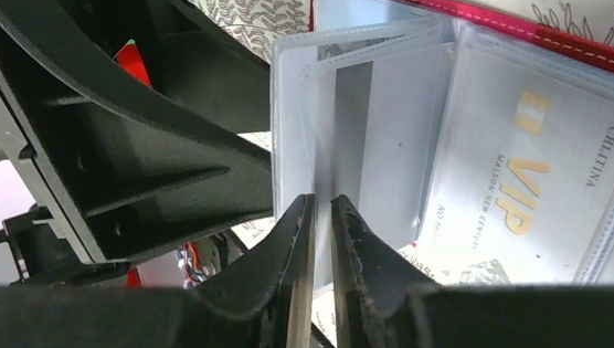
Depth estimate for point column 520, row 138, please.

0.139 metres

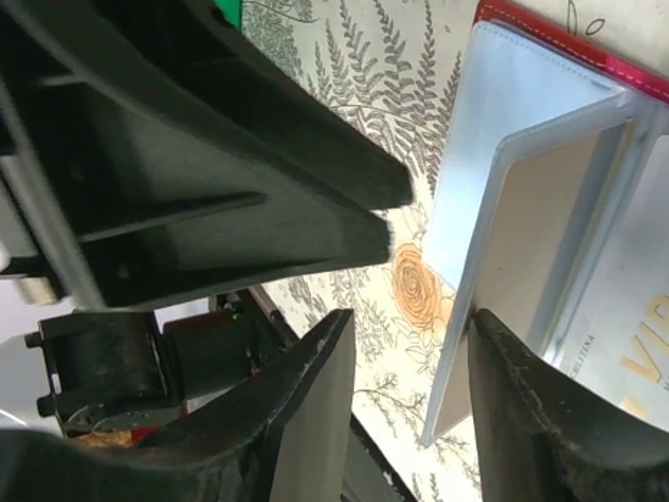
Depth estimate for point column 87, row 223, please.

0.167 metres

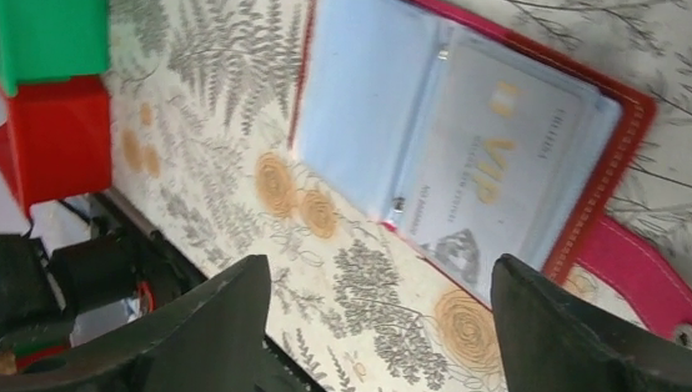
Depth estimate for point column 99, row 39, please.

0.453 metres

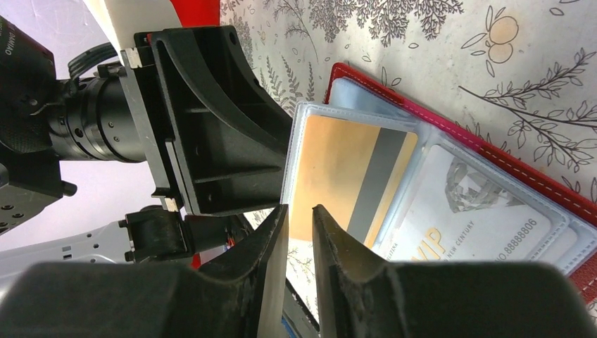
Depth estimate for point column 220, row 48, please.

0.189 metres

